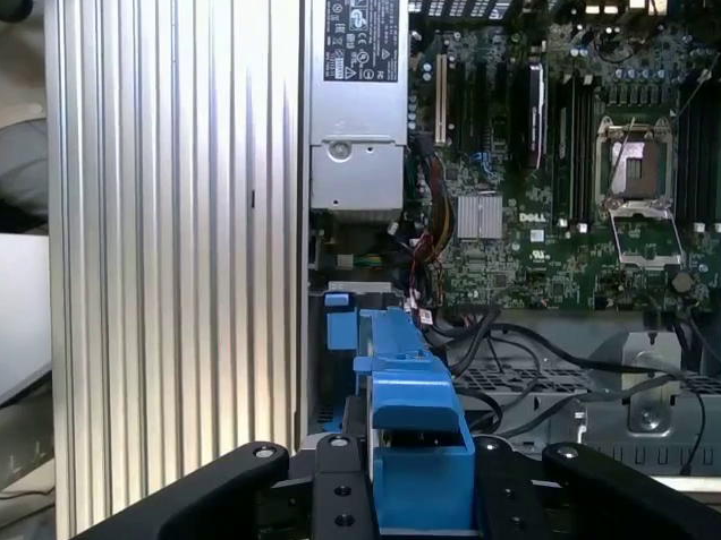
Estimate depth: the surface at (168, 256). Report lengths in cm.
46.8
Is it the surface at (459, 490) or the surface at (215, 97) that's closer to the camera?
surface at (459, 490)
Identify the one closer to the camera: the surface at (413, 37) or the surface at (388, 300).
surface at (388, 300)
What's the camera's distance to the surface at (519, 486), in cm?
9.1
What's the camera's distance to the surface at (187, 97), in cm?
46.7
